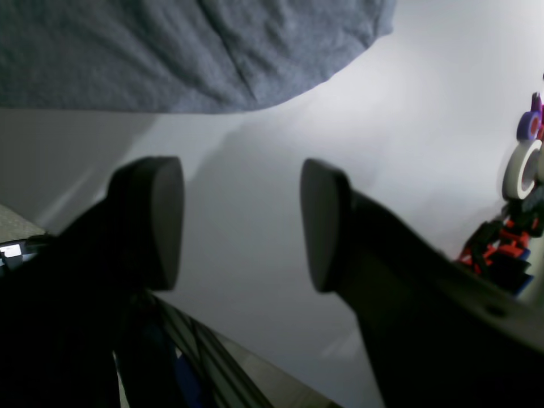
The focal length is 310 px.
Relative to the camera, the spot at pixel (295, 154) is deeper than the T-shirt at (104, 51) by 4.9 inches.
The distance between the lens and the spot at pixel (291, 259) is 13.3 inches.
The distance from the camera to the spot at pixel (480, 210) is 26.4 inches.
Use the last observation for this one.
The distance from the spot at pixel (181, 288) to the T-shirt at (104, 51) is 7.2 inches.
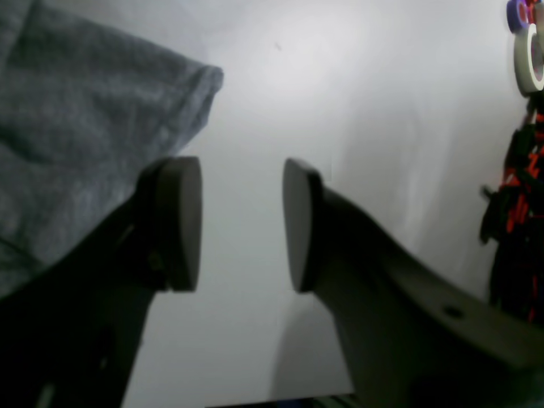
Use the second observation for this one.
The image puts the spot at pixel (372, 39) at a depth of 12.8 inches.
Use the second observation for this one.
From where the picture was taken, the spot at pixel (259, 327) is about 9.9 inches away.
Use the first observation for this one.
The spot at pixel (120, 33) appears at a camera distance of 7.0 inches.
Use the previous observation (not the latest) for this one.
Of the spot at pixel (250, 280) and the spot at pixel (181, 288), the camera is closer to the spot at pixel (181, 288).
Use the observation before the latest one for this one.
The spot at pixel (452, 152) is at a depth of 20.1 inches.
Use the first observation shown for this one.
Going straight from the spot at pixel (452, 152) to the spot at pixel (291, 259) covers 13.4 inches.
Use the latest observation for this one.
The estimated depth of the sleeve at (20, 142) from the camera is 5.2 inches.
